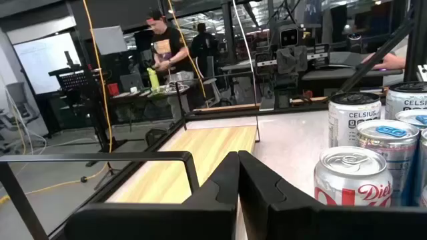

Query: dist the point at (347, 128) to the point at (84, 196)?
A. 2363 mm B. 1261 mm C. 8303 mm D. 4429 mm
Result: A. 2363 mm
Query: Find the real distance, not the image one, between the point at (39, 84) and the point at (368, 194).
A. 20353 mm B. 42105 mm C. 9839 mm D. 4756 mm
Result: D. 4756 mm
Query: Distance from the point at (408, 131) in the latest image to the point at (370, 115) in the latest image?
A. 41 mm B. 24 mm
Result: A. 41 mm
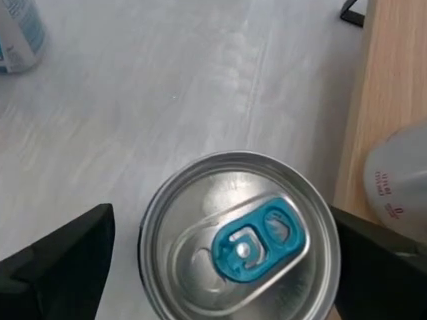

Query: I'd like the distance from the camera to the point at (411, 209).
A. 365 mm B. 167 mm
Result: B. 167 mm
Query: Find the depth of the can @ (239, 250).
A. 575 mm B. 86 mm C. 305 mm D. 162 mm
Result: B. 86 mm
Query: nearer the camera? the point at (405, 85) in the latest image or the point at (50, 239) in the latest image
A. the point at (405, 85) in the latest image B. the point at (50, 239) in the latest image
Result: B. the point at (50, 239) in the latest image
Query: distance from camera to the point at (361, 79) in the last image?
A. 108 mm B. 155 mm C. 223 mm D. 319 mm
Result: C. 223 mm
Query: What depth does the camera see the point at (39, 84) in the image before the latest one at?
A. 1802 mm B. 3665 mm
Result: B. 3665 mm
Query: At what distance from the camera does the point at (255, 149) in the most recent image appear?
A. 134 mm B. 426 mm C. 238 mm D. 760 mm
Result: C. 238 mm
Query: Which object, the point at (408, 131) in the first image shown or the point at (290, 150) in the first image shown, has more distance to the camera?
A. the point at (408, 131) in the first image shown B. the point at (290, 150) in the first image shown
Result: B. the point at (290, 150) in the first image shown
